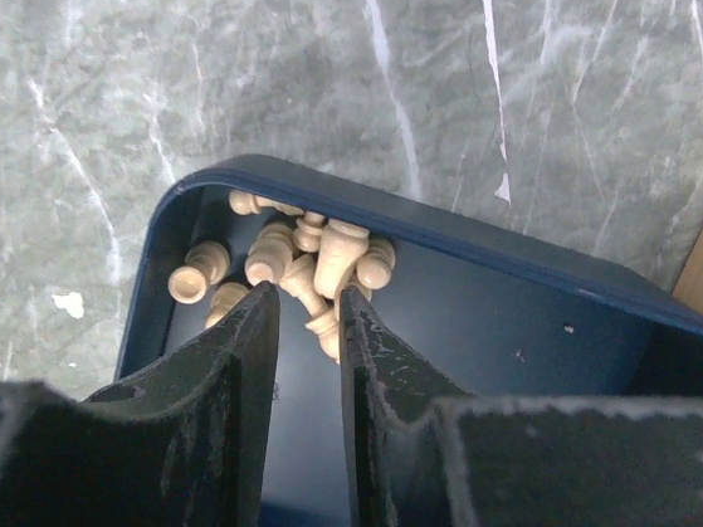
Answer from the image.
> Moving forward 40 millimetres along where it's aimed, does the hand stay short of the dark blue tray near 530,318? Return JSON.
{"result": false}
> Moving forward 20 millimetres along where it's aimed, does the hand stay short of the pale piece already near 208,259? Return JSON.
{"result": true}
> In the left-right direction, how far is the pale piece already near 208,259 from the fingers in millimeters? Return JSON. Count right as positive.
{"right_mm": -39}
